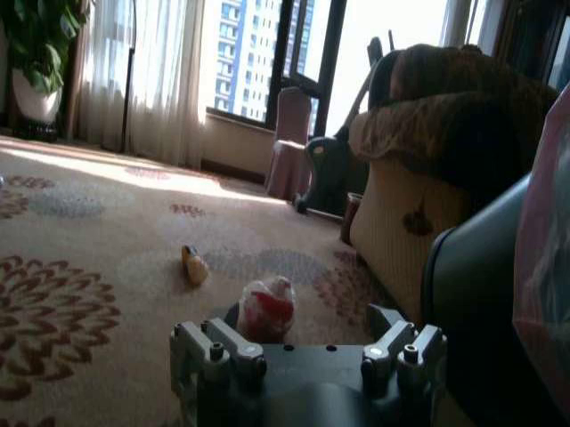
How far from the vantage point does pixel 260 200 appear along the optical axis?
250.2 cm

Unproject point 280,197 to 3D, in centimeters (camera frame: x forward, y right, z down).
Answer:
(284.9, -8.2, -14.5)

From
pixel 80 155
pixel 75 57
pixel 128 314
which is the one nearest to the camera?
pixel 128 314

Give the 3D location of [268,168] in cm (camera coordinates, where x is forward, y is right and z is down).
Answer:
(333.6, -22.9, -41.6)

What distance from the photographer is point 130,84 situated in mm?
2974

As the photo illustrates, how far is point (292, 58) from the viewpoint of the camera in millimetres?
3249

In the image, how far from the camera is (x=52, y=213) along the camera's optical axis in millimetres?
1235

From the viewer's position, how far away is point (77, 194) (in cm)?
153.5

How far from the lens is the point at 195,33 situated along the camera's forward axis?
3.01 m

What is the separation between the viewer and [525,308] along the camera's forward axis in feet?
0.80

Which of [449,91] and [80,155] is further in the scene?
[80,155]

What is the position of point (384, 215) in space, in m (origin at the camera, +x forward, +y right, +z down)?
(1.374, 0.457, -0.003)

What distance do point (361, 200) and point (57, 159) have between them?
213.4 centimetres

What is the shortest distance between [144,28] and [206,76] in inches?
26.47

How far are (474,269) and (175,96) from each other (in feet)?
10.47

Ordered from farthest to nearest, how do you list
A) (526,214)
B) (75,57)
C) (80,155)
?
1. (75,57)
2. (80,155)
3. (526,214)

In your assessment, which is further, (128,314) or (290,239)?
(290,239)

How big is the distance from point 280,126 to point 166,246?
7.129ft

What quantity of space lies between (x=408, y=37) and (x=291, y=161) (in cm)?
190.0

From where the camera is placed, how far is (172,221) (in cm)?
152.1

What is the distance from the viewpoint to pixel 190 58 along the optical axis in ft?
10.01

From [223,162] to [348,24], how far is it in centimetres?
190.5

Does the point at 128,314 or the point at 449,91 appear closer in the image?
the point at 128,314
